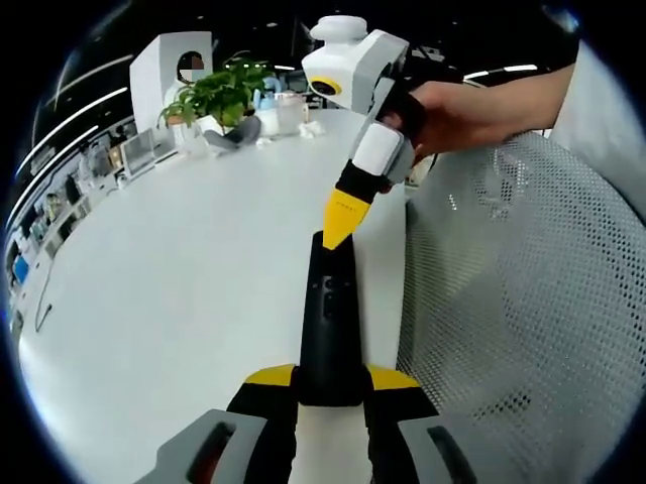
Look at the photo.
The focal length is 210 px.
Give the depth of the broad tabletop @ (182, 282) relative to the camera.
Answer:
That's 0.172 metres.
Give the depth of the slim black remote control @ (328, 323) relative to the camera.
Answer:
That's 0.131 metres.
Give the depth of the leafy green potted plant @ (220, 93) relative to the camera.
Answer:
That's 0.405 metres.
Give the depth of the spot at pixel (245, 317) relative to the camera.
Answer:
That's 0.150 metres.
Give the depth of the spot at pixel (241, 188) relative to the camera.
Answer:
That's 0.308 metres.
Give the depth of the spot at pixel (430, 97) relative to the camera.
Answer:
That's 0.107 metres.
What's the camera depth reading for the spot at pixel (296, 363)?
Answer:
It's 0.126 metres away.
